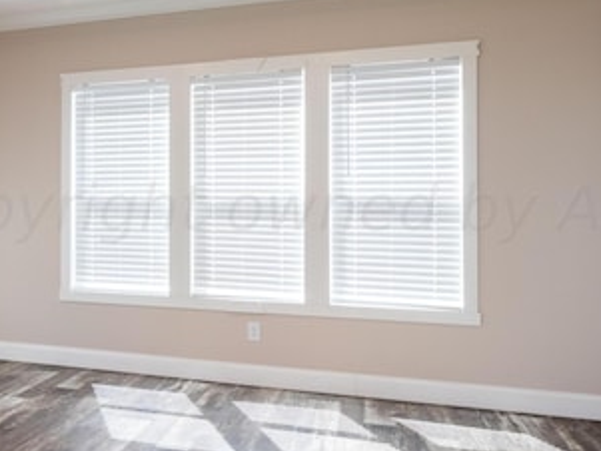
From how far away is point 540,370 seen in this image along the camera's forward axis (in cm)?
425

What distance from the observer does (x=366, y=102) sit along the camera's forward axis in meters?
4.34

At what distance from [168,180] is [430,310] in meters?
2.06

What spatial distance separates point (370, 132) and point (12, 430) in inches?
118

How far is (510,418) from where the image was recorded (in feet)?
13.5

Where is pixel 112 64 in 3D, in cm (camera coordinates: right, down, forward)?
(-148, -127, 455)

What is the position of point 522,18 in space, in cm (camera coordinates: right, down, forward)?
(135, -132, 420)

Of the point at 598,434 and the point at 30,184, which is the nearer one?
the point at 598,434

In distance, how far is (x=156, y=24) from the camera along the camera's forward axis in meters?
4.50

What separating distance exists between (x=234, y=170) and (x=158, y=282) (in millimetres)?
1047

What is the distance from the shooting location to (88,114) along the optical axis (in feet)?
15.2

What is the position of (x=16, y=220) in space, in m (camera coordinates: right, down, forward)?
(-2.37, -0.04, 4.70)

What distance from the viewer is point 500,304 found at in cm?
426

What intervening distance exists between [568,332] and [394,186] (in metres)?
1.37

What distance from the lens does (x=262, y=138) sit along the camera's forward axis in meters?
4.45

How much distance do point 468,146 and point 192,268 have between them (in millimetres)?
2070

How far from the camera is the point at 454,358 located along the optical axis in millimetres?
4295

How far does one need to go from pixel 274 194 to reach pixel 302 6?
1344 mm

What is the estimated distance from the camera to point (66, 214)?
4.63 meters
